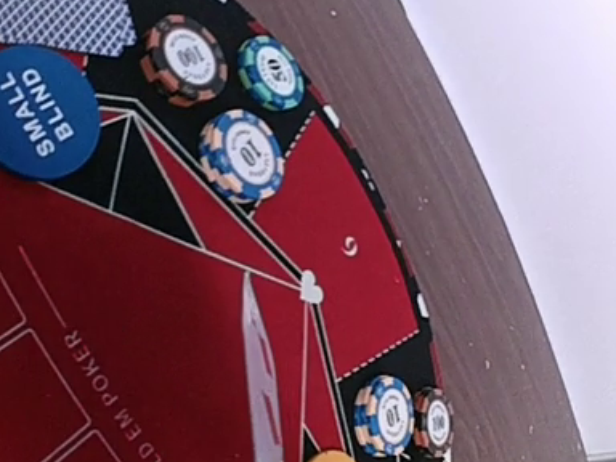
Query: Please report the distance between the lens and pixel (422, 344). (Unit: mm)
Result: 319 millimeters
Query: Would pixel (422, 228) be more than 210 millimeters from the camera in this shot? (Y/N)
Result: Y
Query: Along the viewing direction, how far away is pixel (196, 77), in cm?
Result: 21.3 centimeters
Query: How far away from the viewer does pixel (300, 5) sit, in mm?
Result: 317 millimeters
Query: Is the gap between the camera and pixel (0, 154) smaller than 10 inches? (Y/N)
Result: Y
